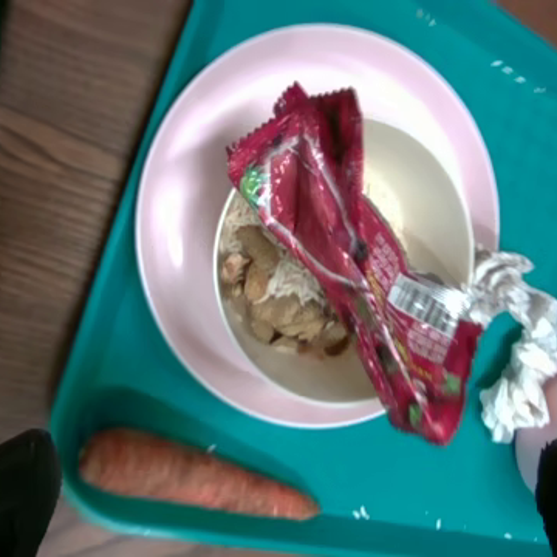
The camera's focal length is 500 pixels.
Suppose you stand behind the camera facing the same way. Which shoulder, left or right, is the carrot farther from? right
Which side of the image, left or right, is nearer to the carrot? left
